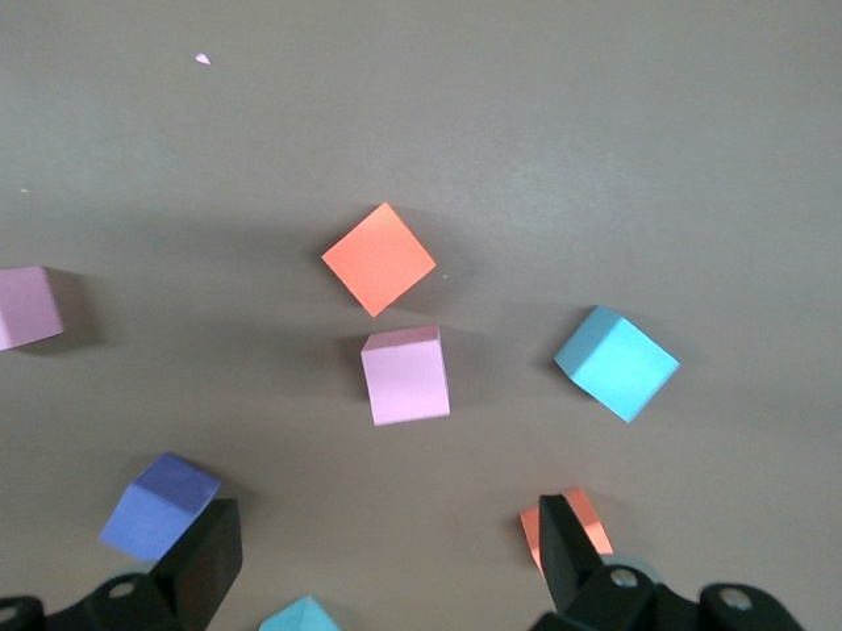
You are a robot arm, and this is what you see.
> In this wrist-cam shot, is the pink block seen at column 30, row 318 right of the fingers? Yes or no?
no
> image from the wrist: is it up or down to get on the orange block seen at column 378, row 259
up
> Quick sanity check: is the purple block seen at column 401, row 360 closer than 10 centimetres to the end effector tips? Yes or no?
no
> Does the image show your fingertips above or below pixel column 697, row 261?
below
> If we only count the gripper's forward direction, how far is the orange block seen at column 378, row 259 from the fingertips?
approx. 21.7 centimetres
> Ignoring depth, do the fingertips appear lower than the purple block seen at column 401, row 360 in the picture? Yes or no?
yes
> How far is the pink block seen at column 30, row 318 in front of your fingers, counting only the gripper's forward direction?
approx. 25.3 centimetres
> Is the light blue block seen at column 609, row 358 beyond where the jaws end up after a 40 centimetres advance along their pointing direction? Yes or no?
no
